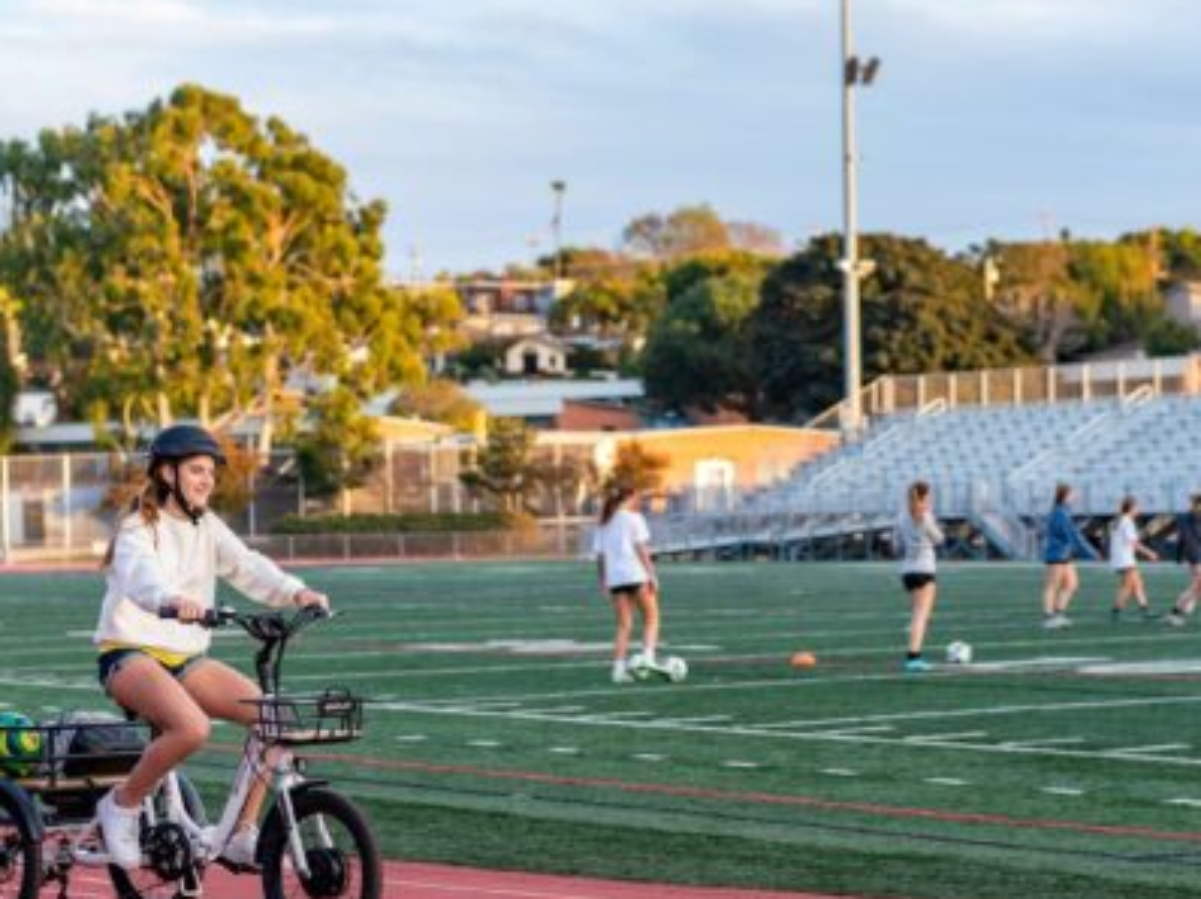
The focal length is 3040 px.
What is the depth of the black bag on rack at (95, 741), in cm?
1114.8
